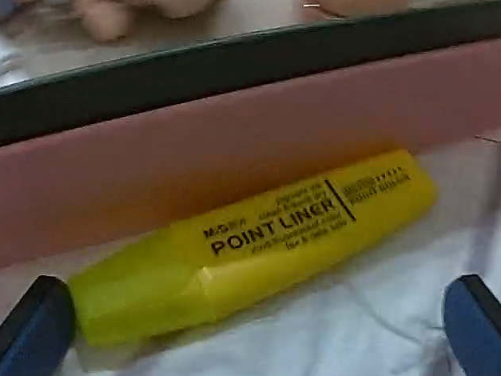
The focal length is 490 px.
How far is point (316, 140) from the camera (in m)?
0.121
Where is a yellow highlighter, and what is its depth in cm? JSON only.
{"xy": [202, 268], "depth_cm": 10.9}
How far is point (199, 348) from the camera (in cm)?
11.0
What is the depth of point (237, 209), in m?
0.121
